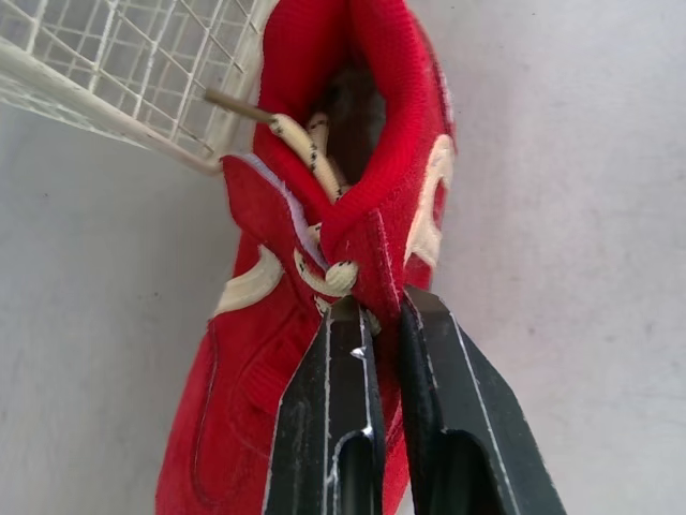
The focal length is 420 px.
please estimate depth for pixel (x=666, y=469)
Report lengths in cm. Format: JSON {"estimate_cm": 11.6}
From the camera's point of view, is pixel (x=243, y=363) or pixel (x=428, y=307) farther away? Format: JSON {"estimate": "pixel (x=243, y=363)"}
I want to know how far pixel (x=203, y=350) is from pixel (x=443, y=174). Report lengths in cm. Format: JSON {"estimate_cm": 8.9}
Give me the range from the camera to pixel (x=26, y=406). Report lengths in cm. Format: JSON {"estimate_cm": 17.1}
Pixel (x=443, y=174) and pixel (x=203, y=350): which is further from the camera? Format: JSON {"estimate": "pixel (x=203, y=350)"}
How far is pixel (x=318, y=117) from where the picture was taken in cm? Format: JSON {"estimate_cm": 12.8}
